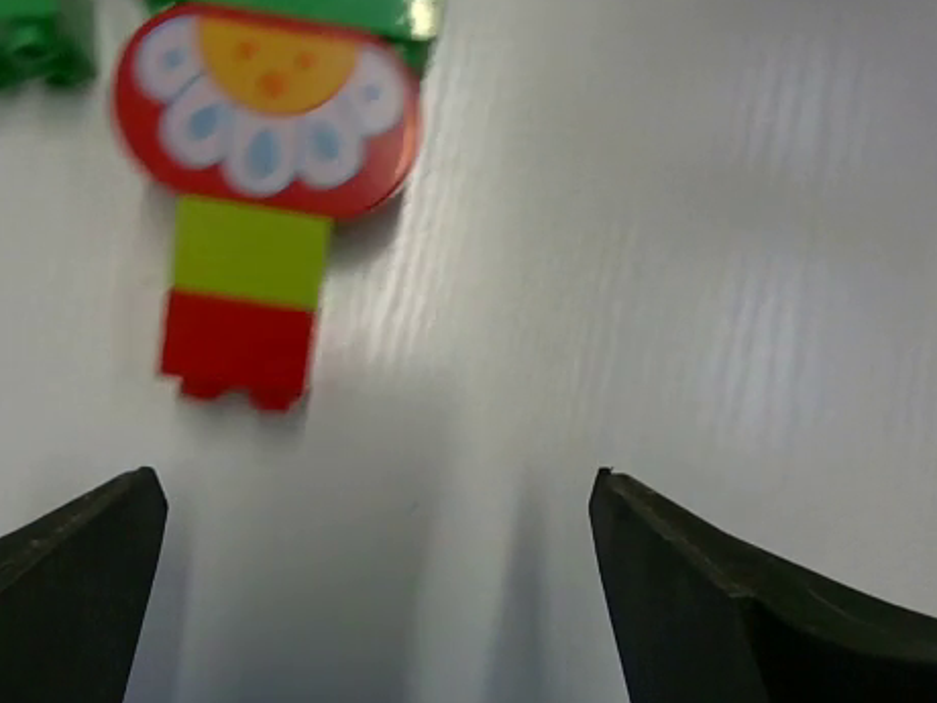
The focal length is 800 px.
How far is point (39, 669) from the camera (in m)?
0.102
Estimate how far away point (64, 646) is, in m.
0.109
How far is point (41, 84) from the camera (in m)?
0.196
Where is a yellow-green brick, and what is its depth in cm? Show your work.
Location: (247, 251)
Opposite edges: (179, 241), (324, 264)
Size in the image = √((324 − 179)² + (264 − 241)²) = 147 px
Real size ≈ 3.0 cm
Distance from the camera = focal length × real size / size in the image = 800 × 3.0 / 147 = 16.3 cm
